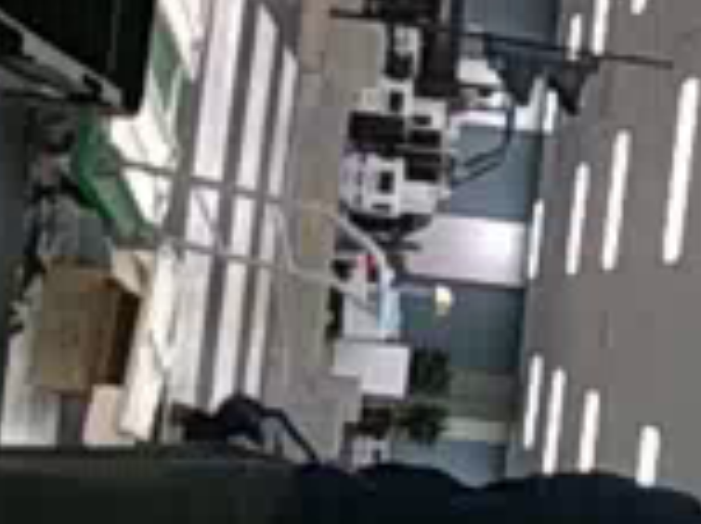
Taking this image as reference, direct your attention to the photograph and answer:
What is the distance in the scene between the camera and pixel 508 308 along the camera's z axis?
9774 mm

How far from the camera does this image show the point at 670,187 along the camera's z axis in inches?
277.83

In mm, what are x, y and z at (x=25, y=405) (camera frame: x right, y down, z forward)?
(-878, 398, 2873)

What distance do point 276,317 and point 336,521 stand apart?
20.090ft

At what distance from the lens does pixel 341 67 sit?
718.4 cm

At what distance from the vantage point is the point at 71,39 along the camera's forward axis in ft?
1.72

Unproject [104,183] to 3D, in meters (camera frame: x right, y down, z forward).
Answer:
(-0.619, -0.201, 2.681)

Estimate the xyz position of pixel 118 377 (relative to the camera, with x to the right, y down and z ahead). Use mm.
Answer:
(-663, 341, 3027)

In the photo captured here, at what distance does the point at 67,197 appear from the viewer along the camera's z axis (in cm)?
300.6

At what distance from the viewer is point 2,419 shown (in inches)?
106.97

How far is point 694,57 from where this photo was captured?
22.475 ft

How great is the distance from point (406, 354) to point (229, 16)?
18.233 feet

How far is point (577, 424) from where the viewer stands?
8.98 metres

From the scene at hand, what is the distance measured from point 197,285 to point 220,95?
891 millimetres

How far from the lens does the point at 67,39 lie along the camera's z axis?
523 mm

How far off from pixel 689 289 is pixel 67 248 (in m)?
4.41
